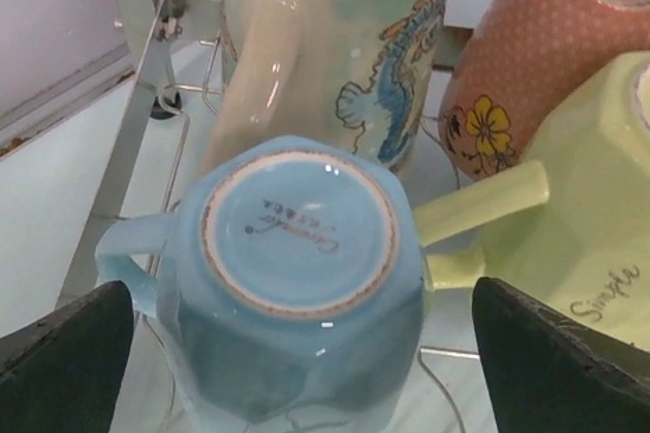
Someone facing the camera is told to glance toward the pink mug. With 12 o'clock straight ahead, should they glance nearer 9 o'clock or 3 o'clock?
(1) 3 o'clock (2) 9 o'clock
2
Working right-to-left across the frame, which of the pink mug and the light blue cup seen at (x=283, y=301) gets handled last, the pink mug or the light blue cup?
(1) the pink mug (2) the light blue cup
2
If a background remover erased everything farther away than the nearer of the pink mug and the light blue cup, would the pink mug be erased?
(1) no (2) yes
2
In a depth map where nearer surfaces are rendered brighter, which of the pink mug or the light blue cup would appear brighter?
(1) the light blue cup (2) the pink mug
1
